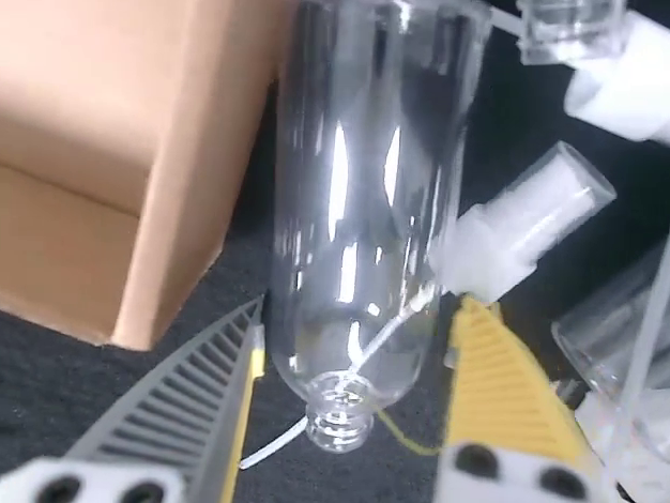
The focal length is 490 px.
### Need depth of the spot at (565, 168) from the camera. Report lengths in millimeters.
118mm

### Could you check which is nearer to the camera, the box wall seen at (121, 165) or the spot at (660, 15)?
the spot at (660, 15)

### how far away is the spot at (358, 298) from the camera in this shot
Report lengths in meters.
0.112m

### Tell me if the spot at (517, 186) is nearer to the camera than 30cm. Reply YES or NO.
YES

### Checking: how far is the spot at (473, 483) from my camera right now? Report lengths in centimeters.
7.5cm

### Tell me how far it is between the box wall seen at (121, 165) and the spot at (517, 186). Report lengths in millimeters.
116mm

